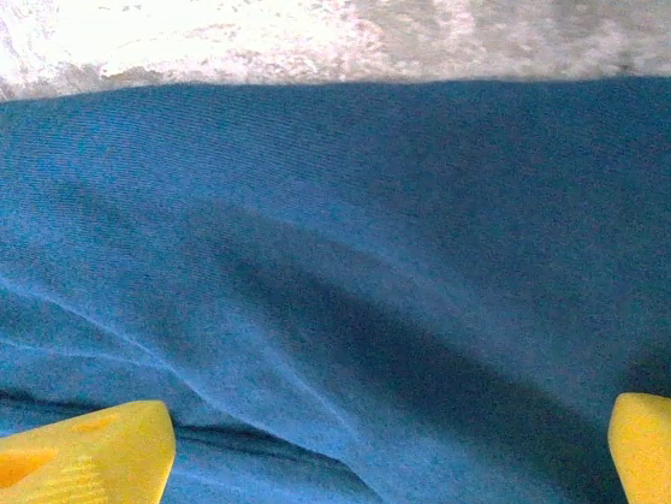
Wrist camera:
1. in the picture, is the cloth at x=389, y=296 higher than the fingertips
Yes.
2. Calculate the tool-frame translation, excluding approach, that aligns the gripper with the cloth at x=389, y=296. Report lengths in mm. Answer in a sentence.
For a straight-on approach to the cloth, shift the end effector 0 mm left and 15 mm up.
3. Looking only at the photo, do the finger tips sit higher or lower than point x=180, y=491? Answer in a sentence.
The finger tips are higher in the photo.
